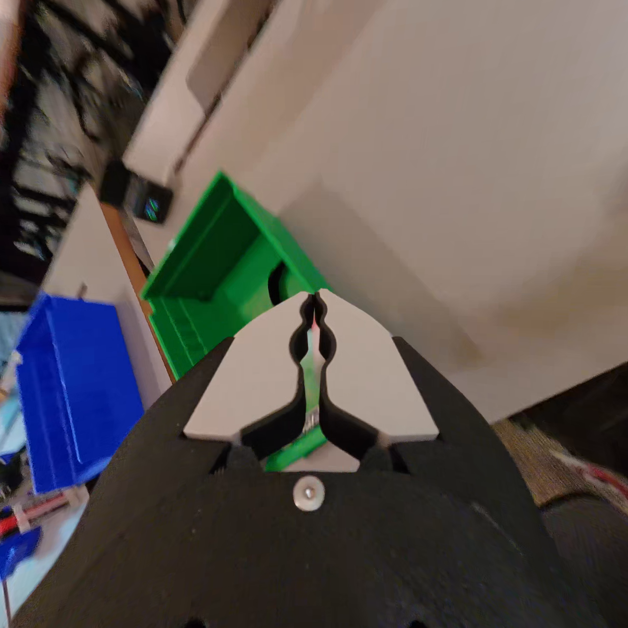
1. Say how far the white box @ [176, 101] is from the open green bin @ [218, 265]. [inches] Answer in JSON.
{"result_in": 14.0}
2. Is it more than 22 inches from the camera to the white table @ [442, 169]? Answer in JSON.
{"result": false}
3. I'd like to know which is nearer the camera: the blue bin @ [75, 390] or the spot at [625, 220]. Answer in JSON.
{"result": "spot at [625, 220]"}
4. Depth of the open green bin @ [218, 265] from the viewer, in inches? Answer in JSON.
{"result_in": 15.6}
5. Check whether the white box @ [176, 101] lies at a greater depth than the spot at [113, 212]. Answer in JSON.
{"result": false}
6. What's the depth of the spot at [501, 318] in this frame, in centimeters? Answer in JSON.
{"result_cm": 24.8}
